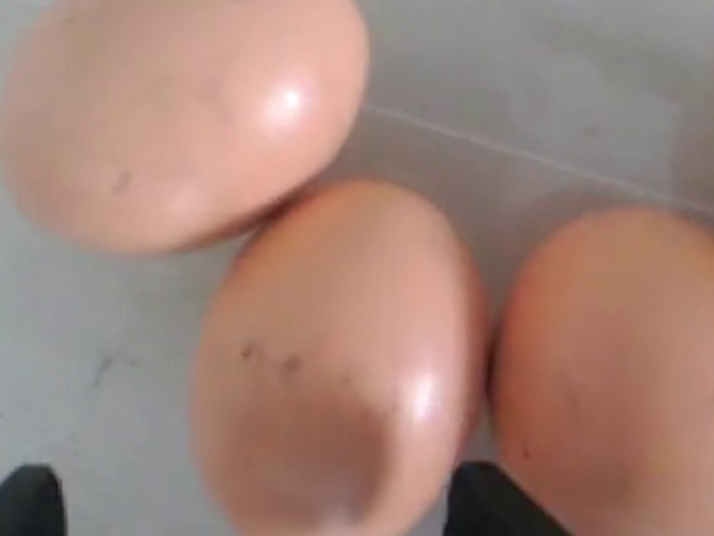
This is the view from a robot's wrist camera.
Prompt: Compute the depth of the point at (x=563, y=369) in camera coordinates.
Response: roughly 5.3in

Prompt: Does the point at (x=329, y=347) appear deeper in the image than the point at (x=499, y=261)?
Response: no

Prompt: Compute the depth of the point at (x=111, y=307) in camera coordinates.
Response: roughly 7.0in

Prompt: The point at (x=329, y=347) from the point at (x=605, y=389), distance?
Response: roughly 1.4in

